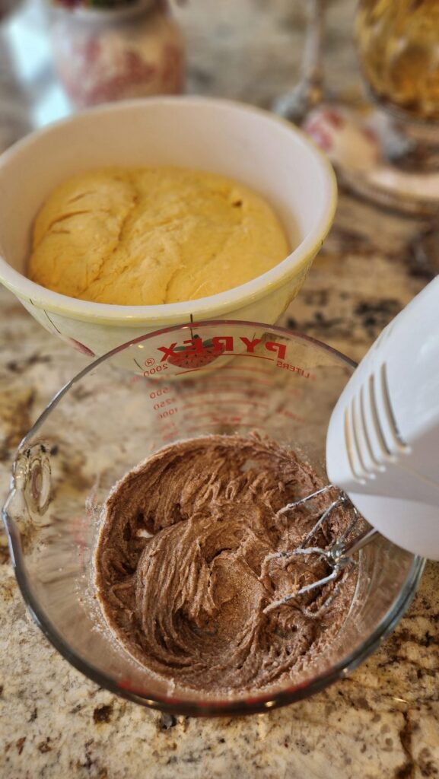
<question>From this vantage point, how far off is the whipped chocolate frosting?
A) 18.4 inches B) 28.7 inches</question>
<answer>A</answer>
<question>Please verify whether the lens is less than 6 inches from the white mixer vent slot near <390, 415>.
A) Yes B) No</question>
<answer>B</answer>
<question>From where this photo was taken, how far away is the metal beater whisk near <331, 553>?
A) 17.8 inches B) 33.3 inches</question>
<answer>A</answer>
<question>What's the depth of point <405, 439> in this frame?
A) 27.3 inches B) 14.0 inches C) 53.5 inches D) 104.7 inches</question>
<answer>B</answer>
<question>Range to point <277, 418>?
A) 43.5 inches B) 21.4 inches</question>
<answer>B</answer>
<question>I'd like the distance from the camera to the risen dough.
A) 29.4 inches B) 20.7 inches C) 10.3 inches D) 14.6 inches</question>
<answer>B</answer>
